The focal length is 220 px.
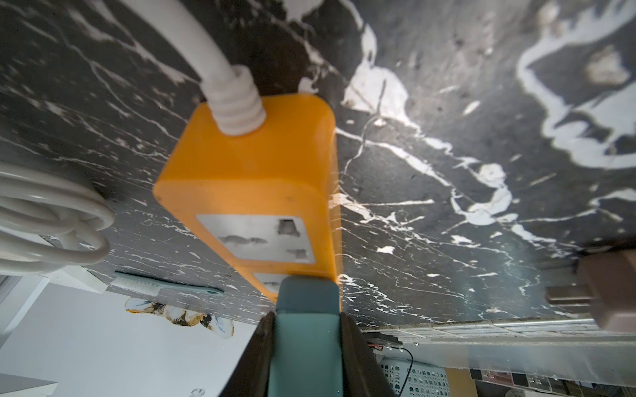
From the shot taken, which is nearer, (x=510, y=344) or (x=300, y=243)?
(x=300, y=243)

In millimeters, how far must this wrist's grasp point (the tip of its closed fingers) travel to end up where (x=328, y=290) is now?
18

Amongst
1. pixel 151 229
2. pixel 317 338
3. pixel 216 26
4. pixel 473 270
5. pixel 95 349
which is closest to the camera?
pixel 216 26

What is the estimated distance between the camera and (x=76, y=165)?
0.374 feet

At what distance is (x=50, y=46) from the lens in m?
0.066

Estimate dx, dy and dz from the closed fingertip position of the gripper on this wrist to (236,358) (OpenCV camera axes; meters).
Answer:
(-0.211, 0.376, 0.551)

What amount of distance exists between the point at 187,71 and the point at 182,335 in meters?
0.729

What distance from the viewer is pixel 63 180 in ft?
0.371

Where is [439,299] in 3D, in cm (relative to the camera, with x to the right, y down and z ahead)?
(11.9, 8.4, 20.2)

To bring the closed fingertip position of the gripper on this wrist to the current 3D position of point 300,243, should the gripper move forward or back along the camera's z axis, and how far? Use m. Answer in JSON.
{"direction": "back", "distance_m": 0.021}

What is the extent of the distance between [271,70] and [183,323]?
2.417 feet

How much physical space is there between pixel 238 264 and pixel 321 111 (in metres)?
0.068

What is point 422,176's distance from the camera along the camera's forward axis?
0.085 metres

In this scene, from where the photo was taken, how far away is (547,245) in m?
0.110

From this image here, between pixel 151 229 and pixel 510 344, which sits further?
pixel 510 344

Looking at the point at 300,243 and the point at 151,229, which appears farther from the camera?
the point at 151,229

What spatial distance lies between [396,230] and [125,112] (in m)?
0.128

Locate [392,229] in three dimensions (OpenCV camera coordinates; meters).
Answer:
(0.044, 0.014, 0.118)

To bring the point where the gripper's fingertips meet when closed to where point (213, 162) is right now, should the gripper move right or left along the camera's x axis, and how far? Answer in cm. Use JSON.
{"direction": "left", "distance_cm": 2.5}

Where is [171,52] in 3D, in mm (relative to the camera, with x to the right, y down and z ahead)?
(-38, -39, 62)

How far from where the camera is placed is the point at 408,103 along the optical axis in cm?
6.4

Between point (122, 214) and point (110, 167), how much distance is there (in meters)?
0.058

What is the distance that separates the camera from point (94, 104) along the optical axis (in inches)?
3.16

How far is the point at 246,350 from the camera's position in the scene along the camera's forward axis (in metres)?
0.073

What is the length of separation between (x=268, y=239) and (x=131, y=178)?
0.302 feet

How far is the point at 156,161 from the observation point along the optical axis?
0.102 meters

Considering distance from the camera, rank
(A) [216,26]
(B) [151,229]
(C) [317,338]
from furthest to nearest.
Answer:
(B) [151,229]
(C) [317,338]
(A) [216,26]
